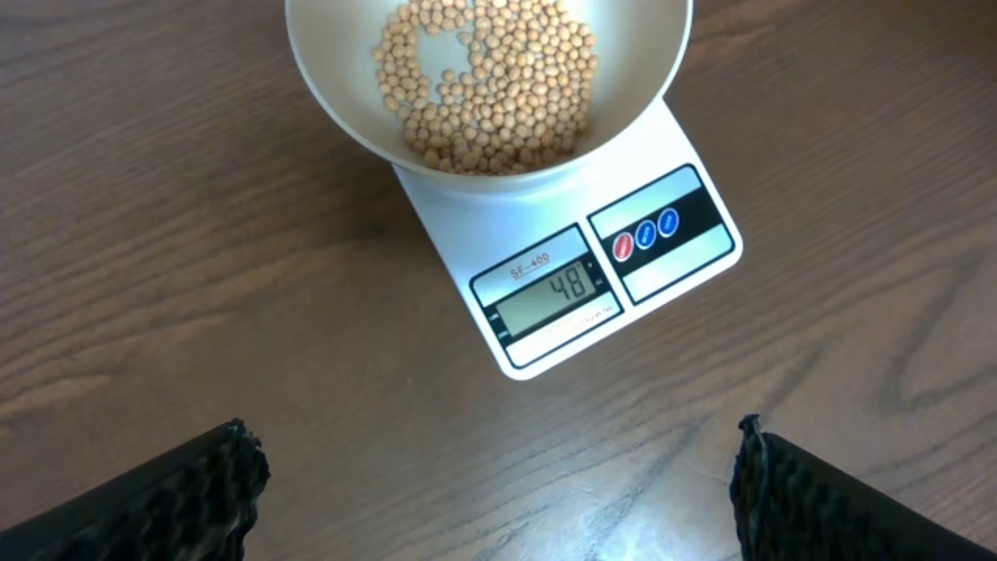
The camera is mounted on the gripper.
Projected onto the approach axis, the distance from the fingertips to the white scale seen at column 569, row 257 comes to 18.0 centimetres.
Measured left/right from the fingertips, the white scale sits 3.6 centimetres right.
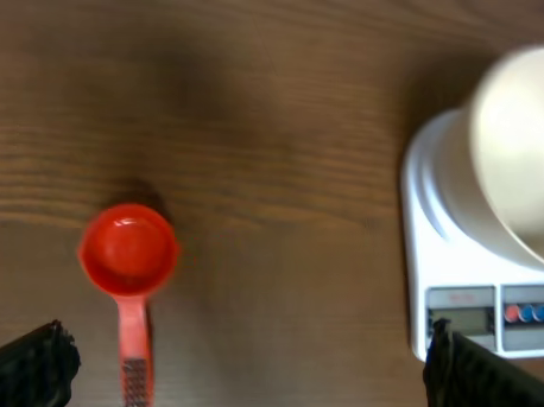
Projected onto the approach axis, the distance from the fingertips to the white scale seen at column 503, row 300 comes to 19.0 centimetres.
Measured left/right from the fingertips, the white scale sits 21.3 centimetres right.
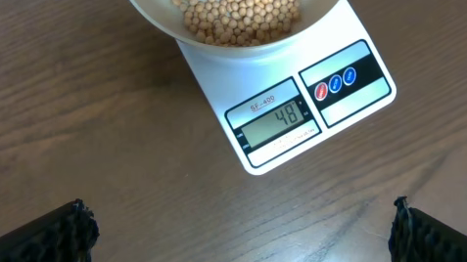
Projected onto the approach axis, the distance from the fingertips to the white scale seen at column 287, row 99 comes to 18.0 centimetres.
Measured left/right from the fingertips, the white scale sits 3.6 centimetres right.
